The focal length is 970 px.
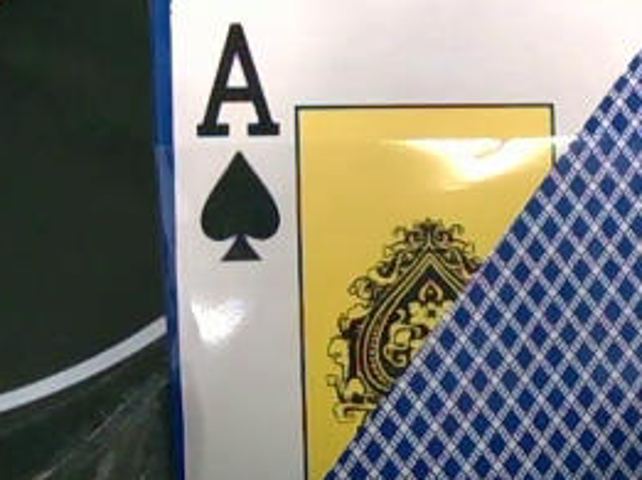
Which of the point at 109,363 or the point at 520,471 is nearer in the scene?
the point at 520,471

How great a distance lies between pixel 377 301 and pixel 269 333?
0.013m

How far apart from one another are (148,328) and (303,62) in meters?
0.174

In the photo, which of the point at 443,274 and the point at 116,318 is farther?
the point at 116,318

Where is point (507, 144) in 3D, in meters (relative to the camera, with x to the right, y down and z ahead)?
(0.023, -0.012, 0.114)

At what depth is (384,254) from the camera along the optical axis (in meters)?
0.116

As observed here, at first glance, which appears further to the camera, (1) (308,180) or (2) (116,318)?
(2) (116,318)

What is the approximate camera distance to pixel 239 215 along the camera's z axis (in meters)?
0.118

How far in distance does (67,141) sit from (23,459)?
19.2cm

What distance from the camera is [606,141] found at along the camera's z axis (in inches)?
4.45

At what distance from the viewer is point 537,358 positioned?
4.53 inches

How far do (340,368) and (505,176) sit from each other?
30 mm

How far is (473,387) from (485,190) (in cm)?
2.4

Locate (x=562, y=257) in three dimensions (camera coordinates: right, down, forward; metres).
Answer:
(0.029, 0.002, 0.114)

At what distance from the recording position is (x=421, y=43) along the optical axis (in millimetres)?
115

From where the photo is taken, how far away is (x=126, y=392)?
11.2 centimetres

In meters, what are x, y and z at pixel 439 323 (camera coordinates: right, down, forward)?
(0.014, 0.010, 0.116)

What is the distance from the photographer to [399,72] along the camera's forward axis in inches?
4.54

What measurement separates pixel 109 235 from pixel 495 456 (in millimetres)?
181

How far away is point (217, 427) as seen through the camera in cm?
11.9

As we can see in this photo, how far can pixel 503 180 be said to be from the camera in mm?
115
